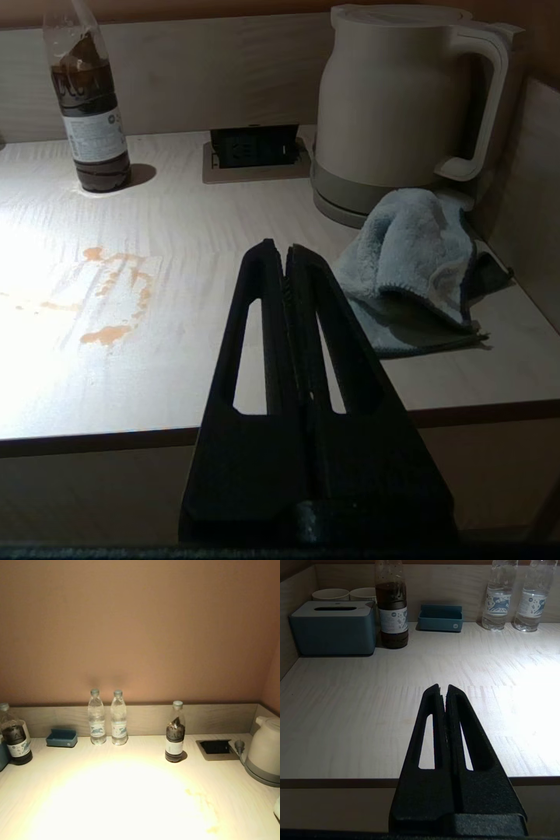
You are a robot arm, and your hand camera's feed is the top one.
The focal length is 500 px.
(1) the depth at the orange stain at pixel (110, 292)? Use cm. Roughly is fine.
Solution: 43
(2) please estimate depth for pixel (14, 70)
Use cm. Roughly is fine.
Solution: 65
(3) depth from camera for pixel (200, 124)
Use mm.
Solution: 720
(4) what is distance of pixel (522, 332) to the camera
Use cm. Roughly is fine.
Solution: 39
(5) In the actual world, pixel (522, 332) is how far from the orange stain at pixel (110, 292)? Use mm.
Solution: 336
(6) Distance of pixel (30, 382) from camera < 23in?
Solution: Yes.
